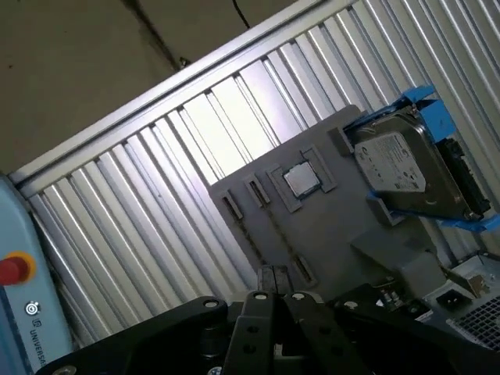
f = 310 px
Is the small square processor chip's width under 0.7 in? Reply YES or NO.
NO.
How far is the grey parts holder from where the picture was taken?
14.6 in.
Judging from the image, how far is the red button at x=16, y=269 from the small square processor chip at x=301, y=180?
12.8 in.
